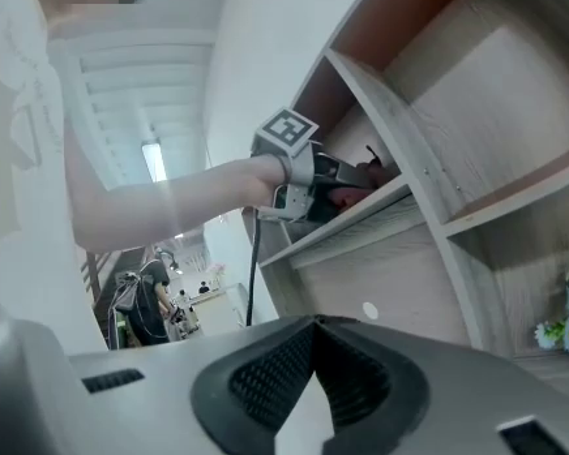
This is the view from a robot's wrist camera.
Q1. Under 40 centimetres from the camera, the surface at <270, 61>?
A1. No.

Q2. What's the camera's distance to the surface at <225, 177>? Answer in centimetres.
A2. 25.8 centimetres.

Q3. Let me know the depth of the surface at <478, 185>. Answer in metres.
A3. Looks like 0.193 metres.

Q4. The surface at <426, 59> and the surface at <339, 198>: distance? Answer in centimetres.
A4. It's about 26.7 centimetres.

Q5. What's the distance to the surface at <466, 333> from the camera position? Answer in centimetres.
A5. It's about 24.1 centimetres away.

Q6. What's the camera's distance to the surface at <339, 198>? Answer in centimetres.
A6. Roughly 28.5 centimetres.

